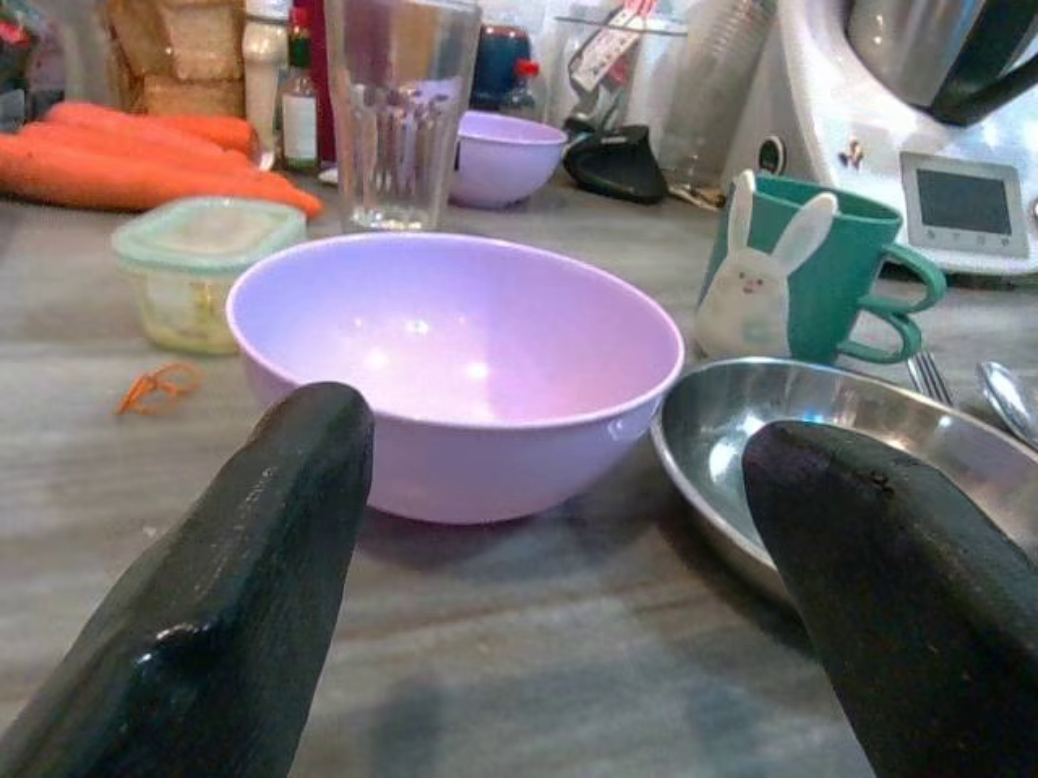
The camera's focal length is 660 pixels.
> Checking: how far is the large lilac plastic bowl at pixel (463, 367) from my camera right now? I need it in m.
0.262 meters.
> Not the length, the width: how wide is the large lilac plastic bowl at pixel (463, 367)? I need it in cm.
12.0 centimeters.
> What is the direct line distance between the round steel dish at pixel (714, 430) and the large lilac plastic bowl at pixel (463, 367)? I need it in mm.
101 millimeters.
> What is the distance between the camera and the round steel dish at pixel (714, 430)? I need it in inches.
10.0 inches.
